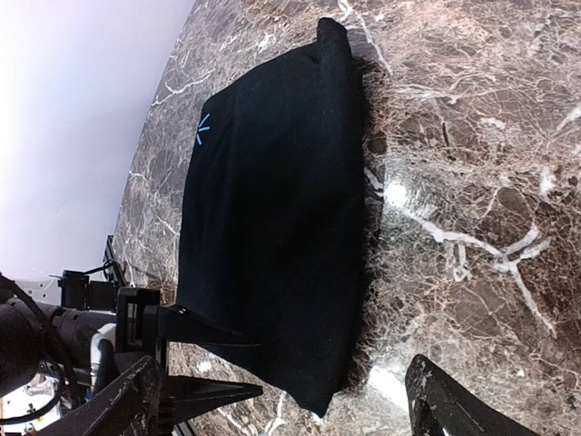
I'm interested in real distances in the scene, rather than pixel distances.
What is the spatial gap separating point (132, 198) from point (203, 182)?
0.351m

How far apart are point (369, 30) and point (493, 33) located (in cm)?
10.6

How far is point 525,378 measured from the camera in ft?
0.367

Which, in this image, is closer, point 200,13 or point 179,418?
point 179,418

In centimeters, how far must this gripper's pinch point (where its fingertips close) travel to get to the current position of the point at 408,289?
11.0

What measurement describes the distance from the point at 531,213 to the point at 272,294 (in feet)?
0.611

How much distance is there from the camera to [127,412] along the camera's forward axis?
0.069 meters

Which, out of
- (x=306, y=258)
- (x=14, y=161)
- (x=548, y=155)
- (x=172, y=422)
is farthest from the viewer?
(x=14, y=161)

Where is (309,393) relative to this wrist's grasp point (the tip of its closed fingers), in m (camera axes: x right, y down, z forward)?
(0.018, 0.071, 0.101)

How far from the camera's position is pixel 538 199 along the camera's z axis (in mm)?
124

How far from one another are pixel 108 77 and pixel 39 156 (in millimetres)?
238

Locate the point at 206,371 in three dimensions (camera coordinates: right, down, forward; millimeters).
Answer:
(-84, 170, 311)

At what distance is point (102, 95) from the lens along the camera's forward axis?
58.4 centimetres

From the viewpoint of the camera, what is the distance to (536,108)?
126mm

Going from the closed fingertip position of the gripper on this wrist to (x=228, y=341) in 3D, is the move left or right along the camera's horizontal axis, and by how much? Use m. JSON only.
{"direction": "left", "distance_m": 0.037}

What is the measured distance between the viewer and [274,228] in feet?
0.791

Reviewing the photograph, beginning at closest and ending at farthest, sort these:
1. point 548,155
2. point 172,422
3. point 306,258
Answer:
1. point 548,155
2. point 172,422
3. point 306,258

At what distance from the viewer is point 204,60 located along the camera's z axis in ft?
1.467

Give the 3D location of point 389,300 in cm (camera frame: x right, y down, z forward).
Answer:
(6.7, 5.0, 18.1)

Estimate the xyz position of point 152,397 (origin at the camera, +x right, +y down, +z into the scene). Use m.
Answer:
(-0.043, 0.059, 0.084)

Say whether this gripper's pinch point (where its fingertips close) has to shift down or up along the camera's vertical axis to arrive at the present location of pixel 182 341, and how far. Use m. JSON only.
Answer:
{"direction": "down", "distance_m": 0.026}

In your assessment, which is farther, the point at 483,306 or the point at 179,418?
the point at 179,418

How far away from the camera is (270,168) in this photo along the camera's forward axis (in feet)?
0.837

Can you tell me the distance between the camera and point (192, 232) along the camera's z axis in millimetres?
333

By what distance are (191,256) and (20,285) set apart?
359 millimetres

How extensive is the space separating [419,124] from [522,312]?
0.129m

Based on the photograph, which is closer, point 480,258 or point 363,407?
point 480,258
